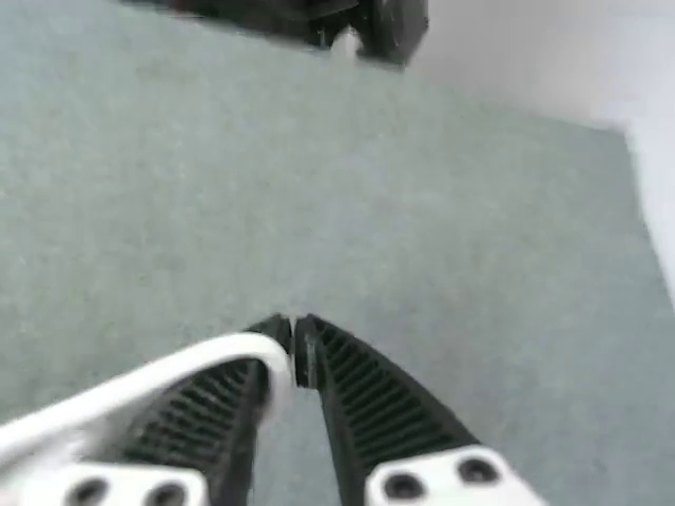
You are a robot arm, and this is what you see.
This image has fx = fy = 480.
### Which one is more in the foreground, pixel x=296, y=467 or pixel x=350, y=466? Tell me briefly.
Pretty sure it's pixel x=350, y=466.

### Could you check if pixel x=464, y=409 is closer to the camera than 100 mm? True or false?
False.

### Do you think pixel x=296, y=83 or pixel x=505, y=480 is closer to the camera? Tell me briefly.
Pixel x=505, y=480, I think.

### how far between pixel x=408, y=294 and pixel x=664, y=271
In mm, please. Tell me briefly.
The distance is about 274 mm.

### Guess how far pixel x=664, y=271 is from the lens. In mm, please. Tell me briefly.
460 mm from the camera.

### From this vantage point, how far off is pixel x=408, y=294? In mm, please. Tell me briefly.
374 mm, roughly.

